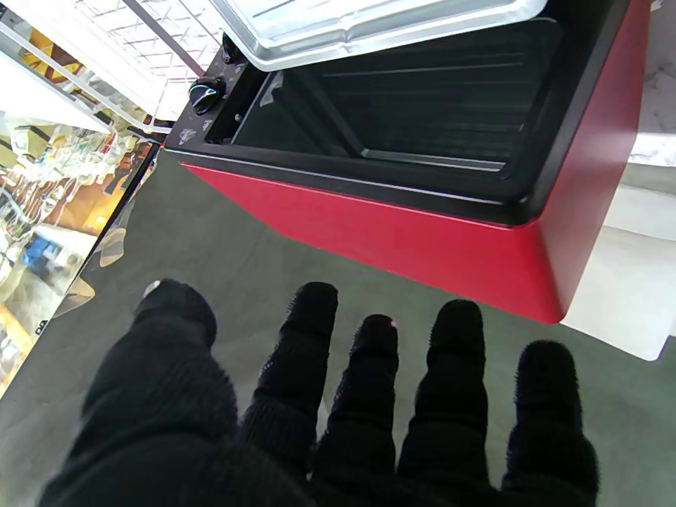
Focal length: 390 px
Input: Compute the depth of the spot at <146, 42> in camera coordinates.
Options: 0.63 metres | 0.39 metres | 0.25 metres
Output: 0.63 metres
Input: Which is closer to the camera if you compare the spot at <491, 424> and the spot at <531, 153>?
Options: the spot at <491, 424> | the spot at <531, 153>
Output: the spot at <531, 153>
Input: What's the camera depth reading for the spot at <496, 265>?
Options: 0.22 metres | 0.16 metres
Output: 0.22 metres
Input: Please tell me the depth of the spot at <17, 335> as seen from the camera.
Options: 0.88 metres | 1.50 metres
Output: 1.50 metres
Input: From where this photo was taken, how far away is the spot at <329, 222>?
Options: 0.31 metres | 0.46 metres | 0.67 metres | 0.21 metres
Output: 0.31 metres
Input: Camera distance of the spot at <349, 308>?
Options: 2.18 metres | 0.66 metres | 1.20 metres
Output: 0.66 metres
